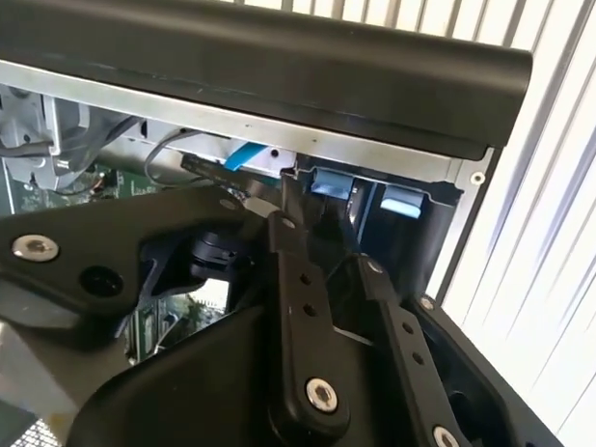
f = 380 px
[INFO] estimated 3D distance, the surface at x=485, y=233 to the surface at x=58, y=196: 419 millimeters
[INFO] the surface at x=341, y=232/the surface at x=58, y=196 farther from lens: the surface at x=58, y=196
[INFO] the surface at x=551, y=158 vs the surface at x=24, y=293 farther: the surface at x=551, y=158
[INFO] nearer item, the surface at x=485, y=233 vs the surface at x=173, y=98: the surface at x=173, y=98
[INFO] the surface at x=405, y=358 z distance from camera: 79 millimeters
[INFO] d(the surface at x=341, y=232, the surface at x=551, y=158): 242 millimeters
